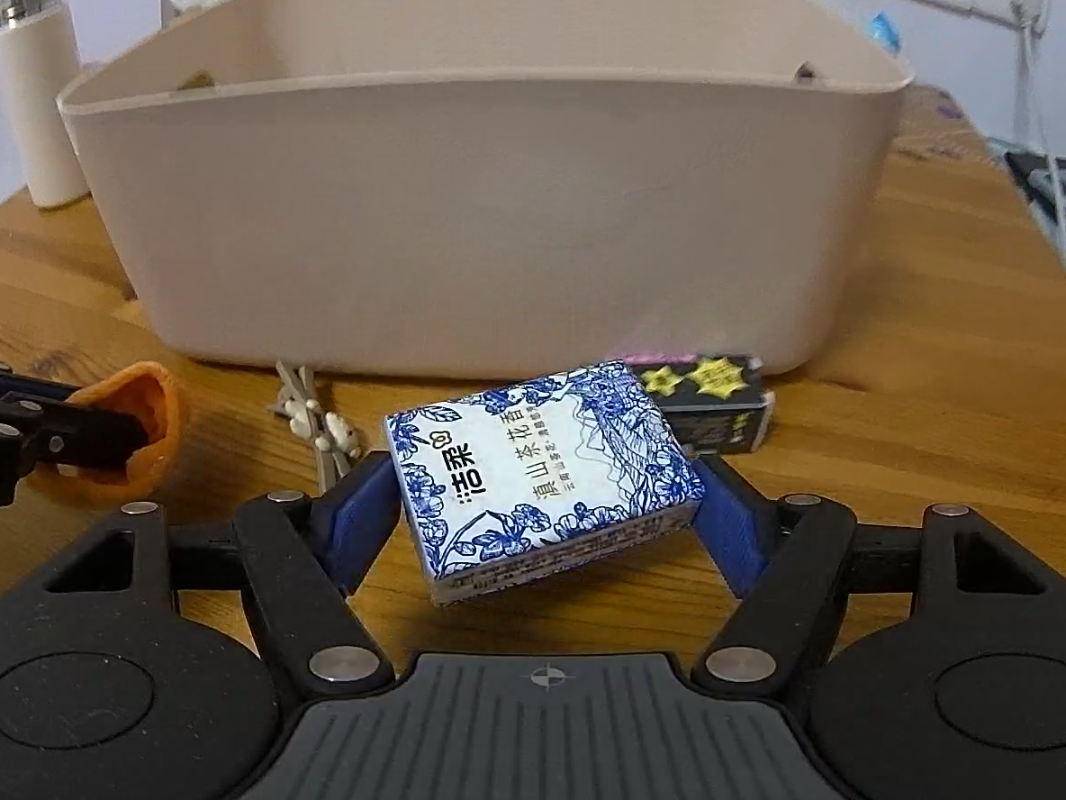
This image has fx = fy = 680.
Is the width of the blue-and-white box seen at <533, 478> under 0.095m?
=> Yes
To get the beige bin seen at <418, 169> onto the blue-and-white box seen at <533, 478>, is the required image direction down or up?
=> down
